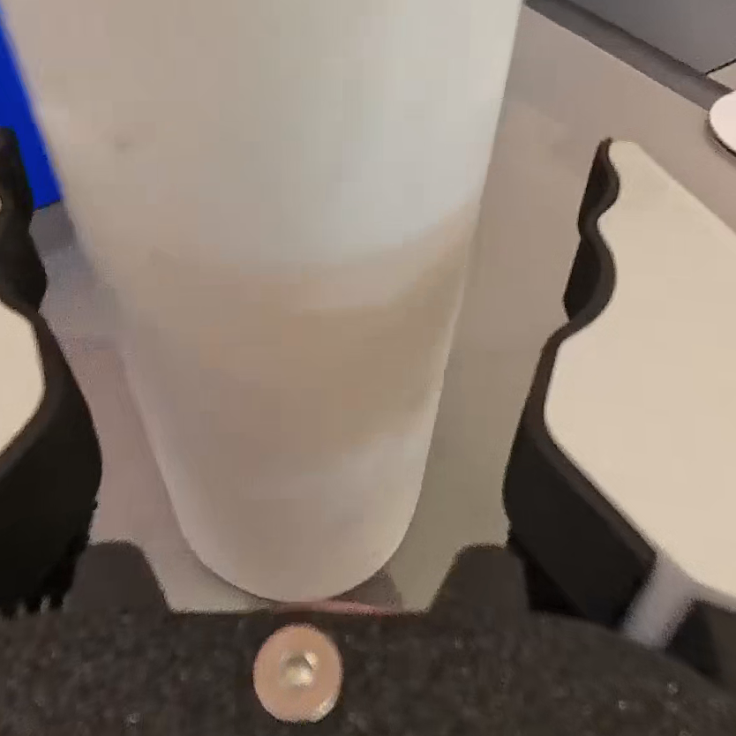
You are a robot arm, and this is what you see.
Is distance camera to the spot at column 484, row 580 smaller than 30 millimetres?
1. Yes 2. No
2.

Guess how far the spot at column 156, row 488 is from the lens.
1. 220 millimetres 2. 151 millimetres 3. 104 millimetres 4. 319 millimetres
1.

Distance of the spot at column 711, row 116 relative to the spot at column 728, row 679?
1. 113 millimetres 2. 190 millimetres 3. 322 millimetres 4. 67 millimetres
3.

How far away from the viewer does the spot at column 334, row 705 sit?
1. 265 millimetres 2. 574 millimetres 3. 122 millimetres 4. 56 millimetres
4.

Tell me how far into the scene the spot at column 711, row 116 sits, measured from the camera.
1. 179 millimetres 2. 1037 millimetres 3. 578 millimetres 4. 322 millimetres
4.

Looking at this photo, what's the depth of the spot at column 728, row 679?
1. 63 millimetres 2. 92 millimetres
1.

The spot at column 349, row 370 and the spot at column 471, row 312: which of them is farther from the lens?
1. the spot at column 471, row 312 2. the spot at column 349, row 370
1.

